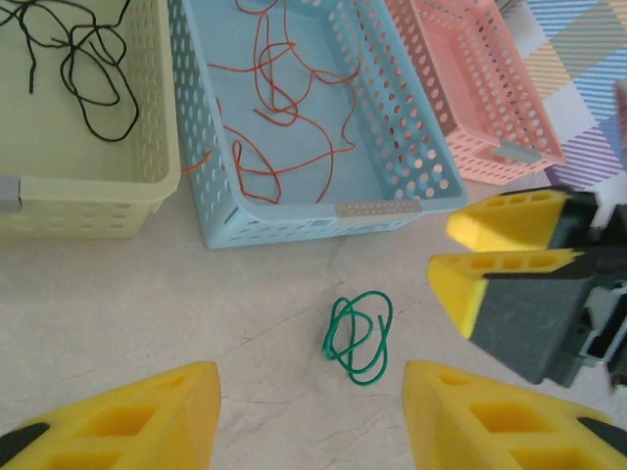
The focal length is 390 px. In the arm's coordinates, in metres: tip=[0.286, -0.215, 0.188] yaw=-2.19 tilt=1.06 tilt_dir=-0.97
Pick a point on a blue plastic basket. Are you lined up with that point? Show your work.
Blue plastic basket: at (399, 175)
Going straight down, the gripper lands at: (158, 420)
Gap right in the picture ≈ 0.175 m
Gap up in the picture ≈ 0.214 m
Picture right, in the arm's axes = (cos(yaw), sin(yaw)) = (cos(-2.19), sin(-2.19)) = (-0.580, -0.814)
Picture up, in the arm's axes = (-sin(yaw), cos(yaw)) = (0.814, -0.580)
Move = gap right · picture right + gap up · picture up = 0.175 · (-0.580, -0.814) + 0.214 · (0.814, -0.580) = (0.073, -0.267) m
New position = tip + move = (0.286, -0.215) + (0.073, -0.267) = (0.359, -0.482) m
Length of the move = √(0.073² + (-0.267)²) = 0.277 m
Lined up (within 0.02 m)? 0.277 ≥ 0.02, so no
